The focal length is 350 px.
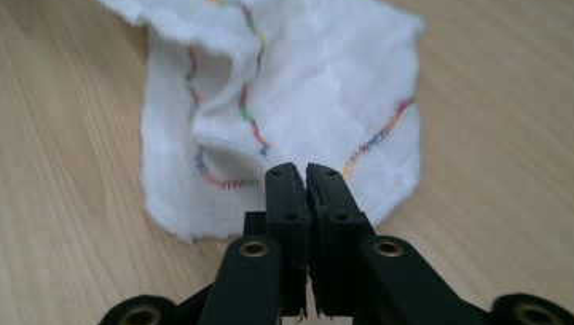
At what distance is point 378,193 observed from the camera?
17.6 cm

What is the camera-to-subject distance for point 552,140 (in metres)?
0.227

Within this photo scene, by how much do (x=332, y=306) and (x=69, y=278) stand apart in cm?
11.3

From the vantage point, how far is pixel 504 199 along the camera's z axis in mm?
193

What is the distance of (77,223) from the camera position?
0.147 metres

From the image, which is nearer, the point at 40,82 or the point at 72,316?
the point at 72,316

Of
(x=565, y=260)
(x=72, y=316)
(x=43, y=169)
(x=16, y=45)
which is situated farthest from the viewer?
(x=16, y=45)

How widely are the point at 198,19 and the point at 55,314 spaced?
14.3 centimetres

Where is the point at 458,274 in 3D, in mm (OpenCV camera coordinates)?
(80, 53, 164)

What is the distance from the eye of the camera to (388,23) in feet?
0.703

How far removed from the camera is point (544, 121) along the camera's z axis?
236 millimetres

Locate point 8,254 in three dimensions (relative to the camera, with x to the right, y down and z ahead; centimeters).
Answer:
(-11.4, 3.8, 13.5)

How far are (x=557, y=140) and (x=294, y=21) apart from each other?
0.183 meters

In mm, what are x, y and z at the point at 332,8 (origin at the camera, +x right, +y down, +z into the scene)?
(28, -96, 218)

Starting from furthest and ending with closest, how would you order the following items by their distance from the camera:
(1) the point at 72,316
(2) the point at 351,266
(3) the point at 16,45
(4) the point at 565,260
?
1. (3) the point at 16,45
2. (4) the point at 565,260
3. (1) the point at 72,316
4. (2) the point at 351,266

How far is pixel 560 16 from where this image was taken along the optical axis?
0.321m

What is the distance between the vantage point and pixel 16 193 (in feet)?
0.491

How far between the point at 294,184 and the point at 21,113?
0.535 feet

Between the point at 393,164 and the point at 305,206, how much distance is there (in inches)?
4.28

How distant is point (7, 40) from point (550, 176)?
0.333 meters

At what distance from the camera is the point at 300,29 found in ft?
0.691

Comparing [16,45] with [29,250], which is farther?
[16,45]

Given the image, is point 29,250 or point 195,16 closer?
point 29,250
